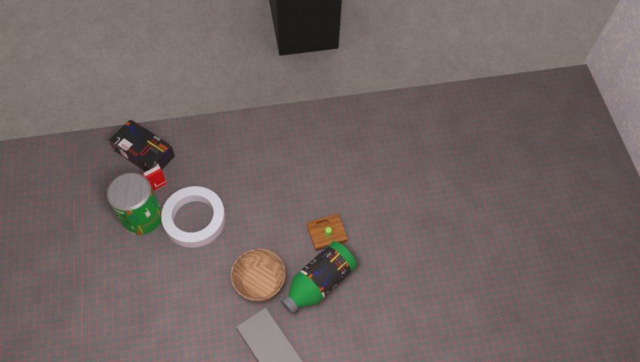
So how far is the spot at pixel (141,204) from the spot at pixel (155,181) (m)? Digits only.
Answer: 0.115
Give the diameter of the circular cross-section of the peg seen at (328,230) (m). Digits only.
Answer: 0.011
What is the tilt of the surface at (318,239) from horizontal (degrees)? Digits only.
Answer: 0
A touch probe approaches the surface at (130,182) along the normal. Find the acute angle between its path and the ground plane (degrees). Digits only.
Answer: 90
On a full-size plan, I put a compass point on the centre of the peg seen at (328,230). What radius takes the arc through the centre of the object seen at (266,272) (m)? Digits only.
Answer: 0.151
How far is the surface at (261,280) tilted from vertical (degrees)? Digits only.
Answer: 90
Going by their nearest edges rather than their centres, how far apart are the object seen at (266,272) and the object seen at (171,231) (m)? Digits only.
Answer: 0.077
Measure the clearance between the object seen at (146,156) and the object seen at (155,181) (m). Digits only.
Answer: 0.013
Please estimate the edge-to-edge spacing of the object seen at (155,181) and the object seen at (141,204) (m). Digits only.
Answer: 0.013
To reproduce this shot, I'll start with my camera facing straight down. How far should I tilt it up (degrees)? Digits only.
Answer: 29
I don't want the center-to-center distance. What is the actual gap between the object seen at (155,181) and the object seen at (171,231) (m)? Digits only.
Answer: 0.037
